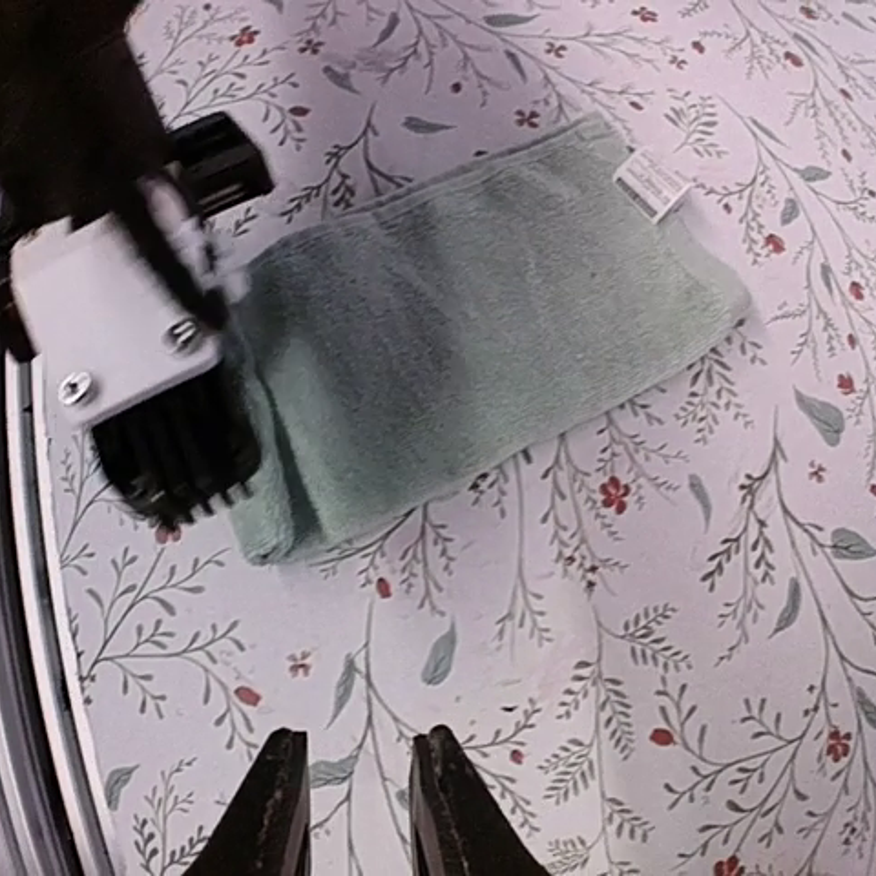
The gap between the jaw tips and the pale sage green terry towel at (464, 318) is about 7.9 inches.
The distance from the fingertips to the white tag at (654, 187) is 11.2 inches.
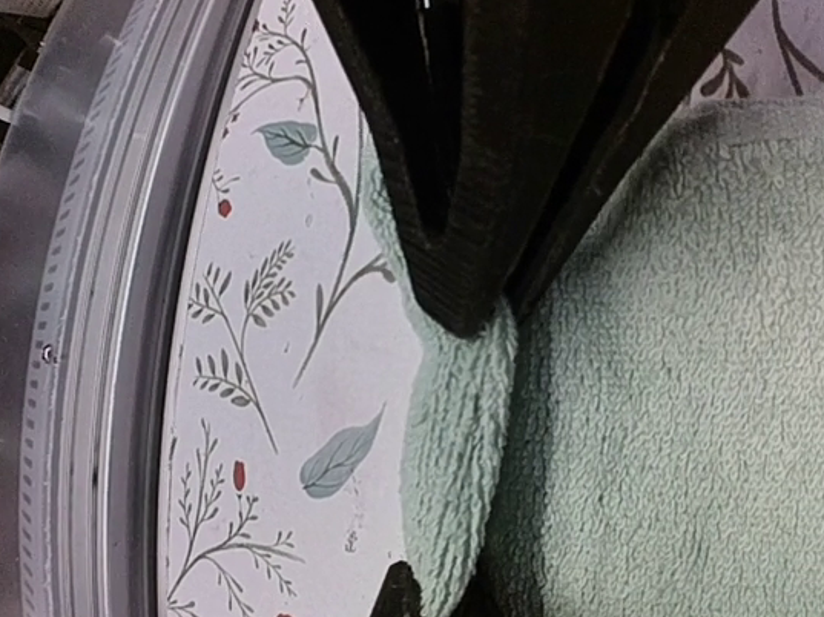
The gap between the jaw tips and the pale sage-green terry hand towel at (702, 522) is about 2.0 inches.
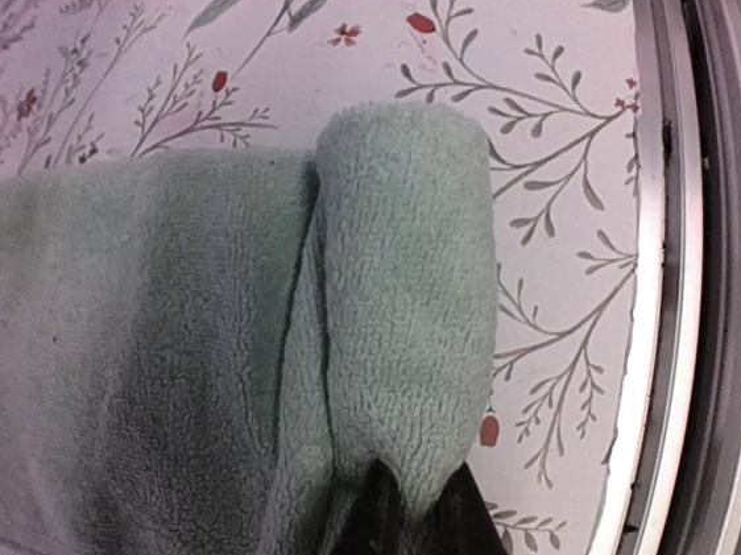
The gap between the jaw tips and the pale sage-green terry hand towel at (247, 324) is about 2.1 inches.
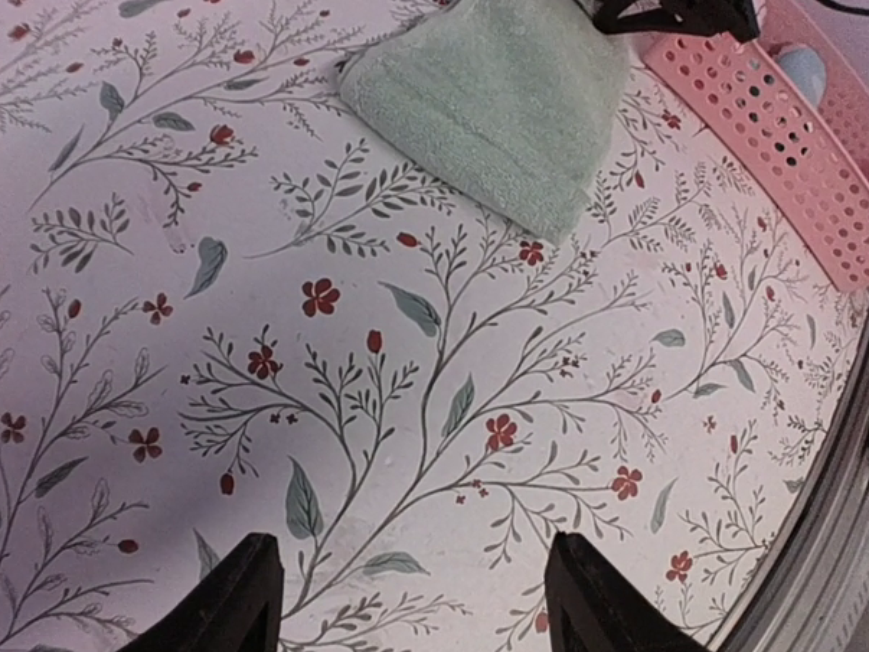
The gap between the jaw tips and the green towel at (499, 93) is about 9.1 inches.
